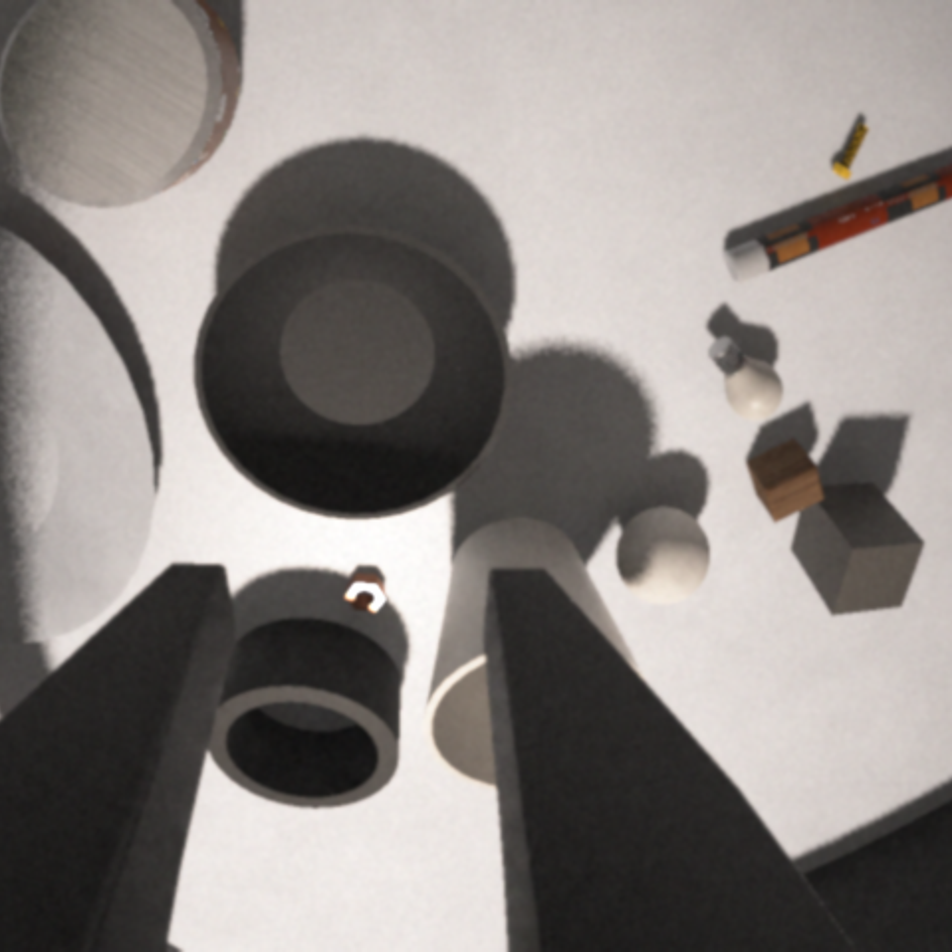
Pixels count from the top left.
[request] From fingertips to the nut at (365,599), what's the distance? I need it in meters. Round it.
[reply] Distance is 0.27 m.
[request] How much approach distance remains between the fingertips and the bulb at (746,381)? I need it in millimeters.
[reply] 185 mm in the pointing direction.
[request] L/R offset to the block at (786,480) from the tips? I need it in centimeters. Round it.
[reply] 17 cm to the right to line up with the block at (786,480).
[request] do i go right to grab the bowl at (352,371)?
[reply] No.
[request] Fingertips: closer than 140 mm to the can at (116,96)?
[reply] No.
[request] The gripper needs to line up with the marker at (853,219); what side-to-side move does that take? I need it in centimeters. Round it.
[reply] Something like 18 cm to the right.
